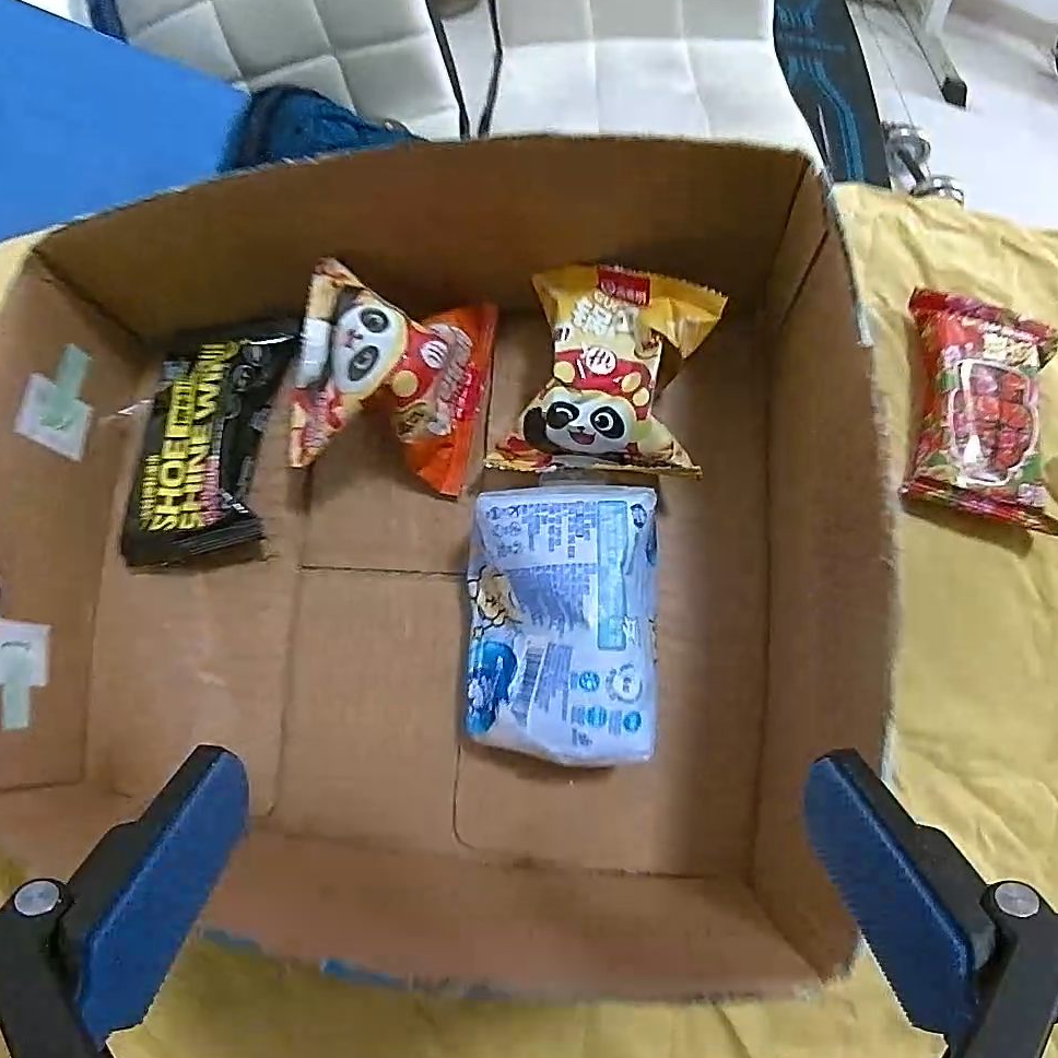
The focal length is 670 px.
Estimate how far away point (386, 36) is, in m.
0.610
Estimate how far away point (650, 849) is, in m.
0.237
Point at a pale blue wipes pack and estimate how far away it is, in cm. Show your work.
Location: (563, 629)
Edges: (560, 764), (562, 487)
Size in the image = sqrt((562 - 560)^2 + (764 - 487)^2) = 277 px
Physical size: about 9.3 cm
Depth = focal length * physical size / size in the image = 670 * 9.3 / 277 = 22.5 cm
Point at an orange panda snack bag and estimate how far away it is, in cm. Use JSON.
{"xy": [388, 377], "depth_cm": 23.1}
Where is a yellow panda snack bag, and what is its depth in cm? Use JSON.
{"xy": [601, 377], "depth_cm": 22.8}
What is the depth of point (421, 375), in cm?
23.6
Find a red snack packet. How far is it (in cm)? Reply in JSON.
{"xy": [984, 410], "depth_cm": 24.1}
